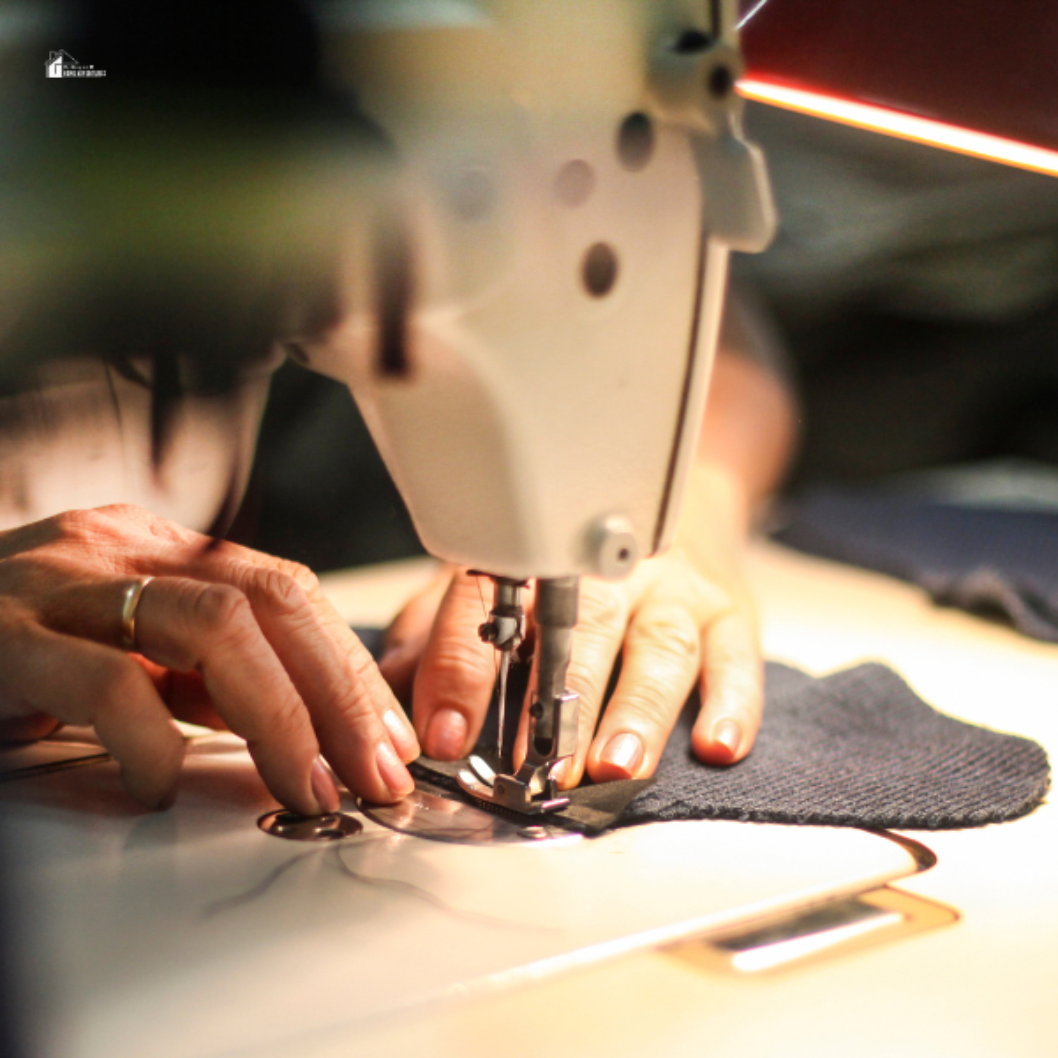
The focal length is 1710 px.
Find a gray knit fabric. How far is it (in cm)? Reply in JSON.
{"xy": [822, 766], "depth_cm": 46.3}
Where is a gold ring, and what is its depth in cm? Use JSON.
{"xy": [131, 610], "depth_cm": 40.7}
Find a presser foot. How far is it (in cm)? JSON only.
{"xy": [512, 787], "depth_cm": 42.0}
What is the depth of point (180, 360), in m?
0.357
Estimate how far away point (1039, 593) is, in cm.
64.1
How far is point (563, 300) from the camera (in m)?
0.382
